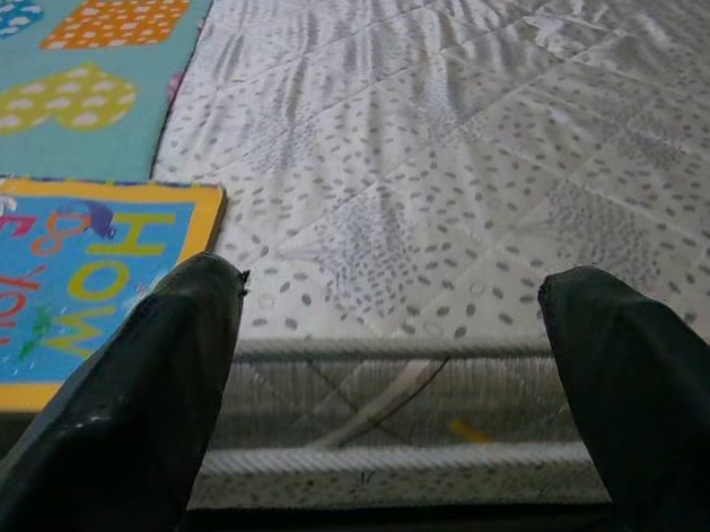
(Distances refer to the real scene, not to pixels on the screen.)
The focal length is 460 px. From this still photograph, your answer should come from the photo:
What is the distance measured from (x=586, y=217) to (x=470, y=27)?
31.5cm

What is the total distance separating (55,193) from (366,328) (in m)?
0.229

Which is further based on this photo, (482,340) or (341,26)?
(341,26)

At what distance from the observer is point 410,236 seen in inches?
11.86

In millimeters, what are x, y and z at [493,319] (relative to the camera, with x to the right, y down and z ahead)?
(79, 30, 261)

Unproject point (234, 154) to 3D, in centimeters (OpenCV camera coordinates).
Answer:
(-9.4, -8.7, 35.8)

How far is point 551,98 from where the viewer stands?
1.368ft

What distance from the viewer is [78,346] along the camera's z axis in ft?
0.756

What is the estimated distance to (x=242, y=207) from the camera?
31.8cm

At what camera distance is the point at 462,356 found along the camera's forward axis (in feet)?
0.810

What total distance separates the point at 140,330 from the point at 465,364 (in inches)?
8.08

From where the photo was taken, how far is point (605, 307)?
0.077 meters

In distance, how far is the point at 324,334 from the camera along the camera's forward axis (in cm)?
25.2

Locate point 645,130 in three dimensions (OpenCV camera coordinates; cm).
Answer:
(24.6, -11.5, 38.4)

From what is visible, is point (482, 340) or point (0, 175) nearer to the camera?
point (482, 340)

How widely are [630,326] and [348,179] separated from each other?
0.283m

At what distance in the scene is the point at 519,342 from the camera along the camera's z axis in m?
0.249

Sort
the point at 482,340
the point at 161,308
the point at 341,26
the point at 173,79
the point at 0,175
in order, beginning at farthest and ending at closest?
the point at 341,26, the point at 173,79, the point at 0,175, the point at 482,340, the point at 161,308

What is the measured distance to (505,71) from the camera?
0.450 meters

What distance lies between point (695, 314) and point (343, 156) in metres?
0.253

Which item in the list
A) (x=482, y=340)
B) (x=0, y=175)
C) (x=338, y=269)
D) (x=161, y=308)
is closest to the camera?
(x=161, y=308)
